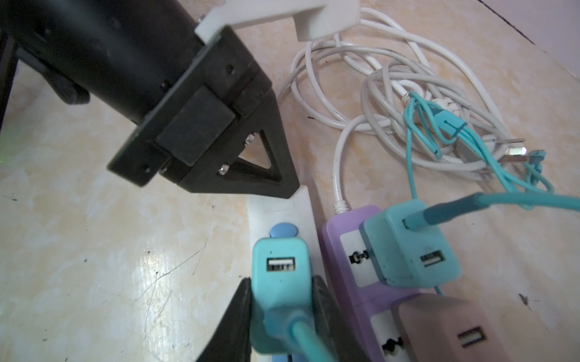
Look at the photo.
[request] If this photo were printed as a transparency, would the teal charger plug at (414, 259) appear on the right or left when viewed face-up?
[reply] Right
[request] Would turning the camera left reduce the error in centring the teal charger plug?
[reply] No
